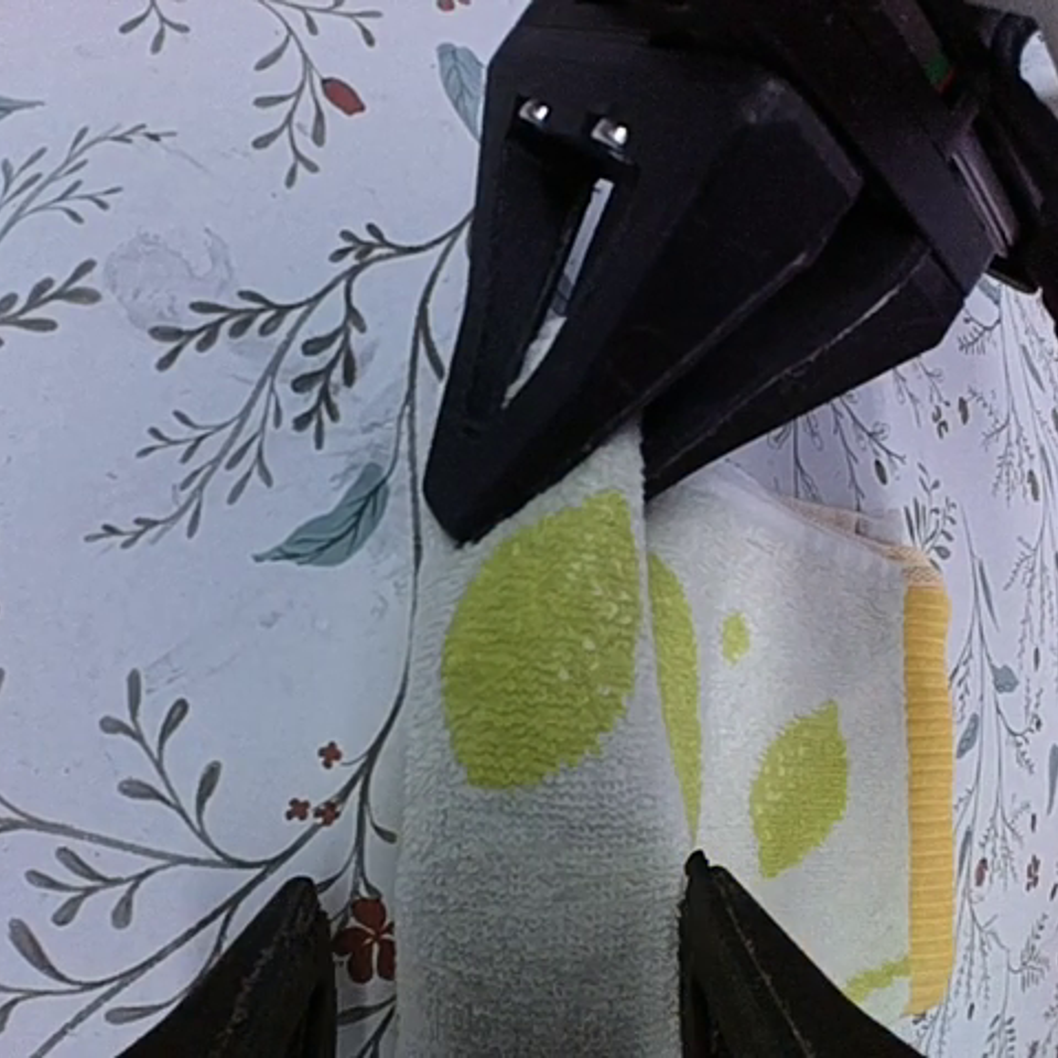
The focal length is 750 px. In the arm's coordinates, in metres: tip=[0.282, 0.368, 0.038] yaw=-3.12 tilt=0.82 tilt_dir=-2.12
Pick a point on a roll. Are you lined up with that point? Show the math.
Roll: pixel (538, 750)
Where the gripper would land if lowered straight down: (506, 907)
Gap right in the image ≈ 0.001 m
Gap up in the image ≈ 0.023 m
Image right, in the arm's axes = (cos(yaw), sin(yaw)) = (cos(-3.12), sin(-3.12)) = (-1.000, -0.022)
Image up, in the arm's axes = (-sin(yaw), cos(yaw)) = (0.022, -1.000)
Move = gap right · image right + gap up · image up = 0.001 · (-1.000, -0.022) + 0.023 · (0.022, -1.000) = (0.000, -0.023) m
New position = tip + move = (0.282, 0.368) + (0.000, -0.023) = (0.282, 0.345) m
Distance to move = √(0.000² + (-0.023)²) = 0.023 m
Lined up (within 0.02 m)? 0.023 ≥ 0.02, so no
